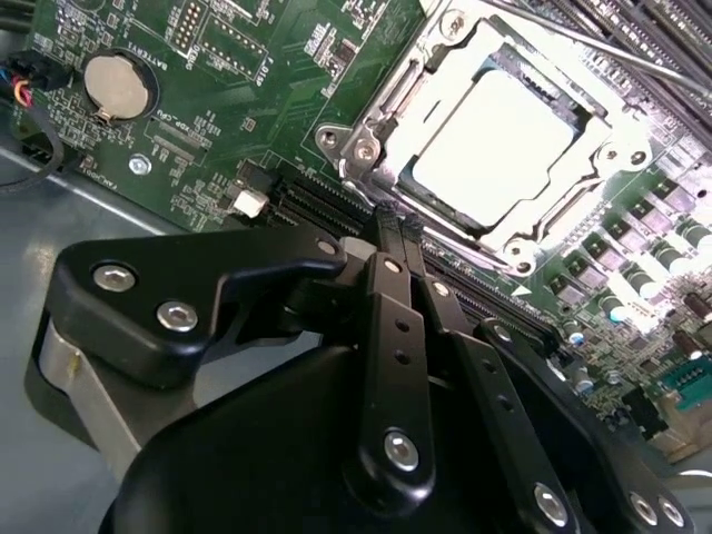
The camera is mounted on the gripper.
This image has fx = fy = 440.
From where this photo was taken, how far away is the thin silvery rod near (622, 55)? 135 millimeters
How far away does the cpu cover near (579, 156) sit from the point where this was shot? 148 millimeters
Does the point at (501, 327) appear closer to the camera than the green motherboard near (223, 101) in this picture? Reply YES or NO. YES
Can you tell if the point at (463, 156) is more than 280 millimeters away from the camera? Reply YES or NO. NO
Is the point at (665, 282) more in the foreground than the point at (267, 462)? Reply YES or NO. NO
